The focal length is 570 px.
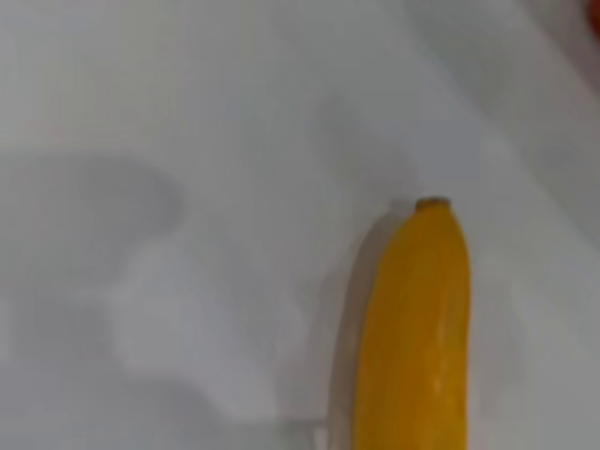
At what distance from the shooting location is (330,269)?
26.6 centimetres

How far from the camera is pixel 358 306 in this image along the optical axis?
268 millimetres

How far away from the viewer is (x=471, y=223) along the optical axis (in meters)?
0.300

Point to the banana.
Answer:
(412, 328)
